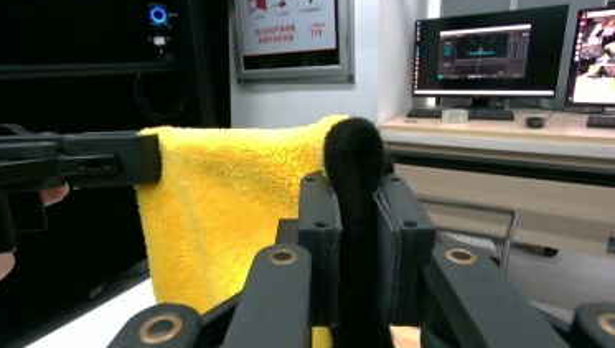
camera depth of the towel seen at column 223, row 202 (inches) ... 6.2
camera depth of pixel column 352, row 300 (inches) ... 3.5
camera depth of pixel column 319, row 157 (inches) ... 4.4
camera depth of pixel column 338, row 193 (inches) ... 3.7
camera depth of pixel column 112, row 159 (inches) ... 6.3
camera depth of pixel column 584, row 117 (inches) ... 53.8
